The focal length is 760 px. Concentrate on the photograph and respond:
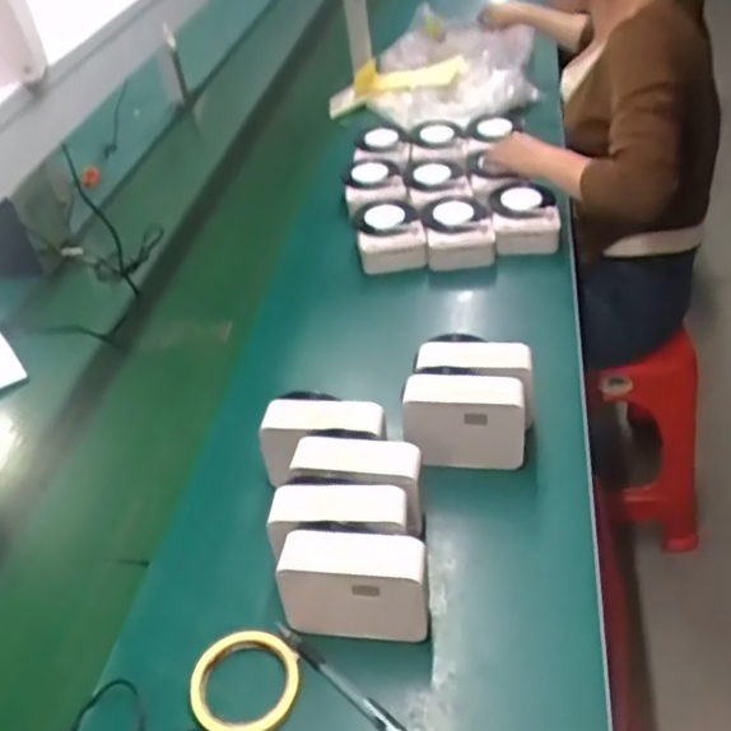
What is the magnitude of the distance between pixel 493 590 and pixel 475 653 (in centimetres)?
6.7

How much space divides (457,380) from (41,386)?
612 millimetres

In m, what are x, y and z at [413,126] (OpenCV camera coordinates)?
(0.091, -0.453, 1.448)

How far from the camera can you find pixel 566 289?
1.123m

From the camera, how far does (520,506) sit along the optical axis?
791mm

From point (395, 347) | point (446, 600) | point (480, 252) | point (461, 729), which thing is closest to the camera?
point (461, 729)

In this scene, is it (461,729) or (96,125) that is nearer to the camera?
(461,729)

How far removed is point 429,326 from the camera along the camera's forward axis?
3.989 ft

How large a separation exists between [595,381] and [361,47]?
84.0cm

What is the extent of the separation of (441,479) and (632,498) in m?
0.739

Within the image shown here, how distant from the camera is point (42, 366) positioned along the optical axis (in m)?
1.062

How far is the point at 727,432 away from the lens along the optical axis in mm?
1525

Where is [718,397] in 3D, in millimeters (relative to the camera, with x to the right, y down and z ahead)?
(684, 63, 1477)

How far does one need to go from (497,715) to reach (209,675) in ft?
0.822

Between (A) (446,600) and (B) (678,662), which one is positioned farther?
(B) (678,662)

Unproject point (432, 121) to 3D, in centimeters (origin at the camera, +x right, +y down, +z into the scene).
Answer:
(12.3, -44.8, 140.1)

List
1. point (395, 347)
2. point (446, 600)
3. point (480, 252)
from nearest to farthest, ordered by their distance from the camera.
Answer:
point (446, 600) < point (480, 252) < point (395, 347)

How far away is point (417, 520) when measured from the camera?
0.747 metres

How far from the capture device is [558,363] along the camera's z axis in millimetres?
1133

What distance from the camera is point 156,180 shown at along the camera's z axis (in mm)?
1709

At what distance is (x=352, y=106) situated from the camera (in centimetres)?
164.7

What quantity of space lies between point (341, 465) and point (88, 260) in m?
0.754
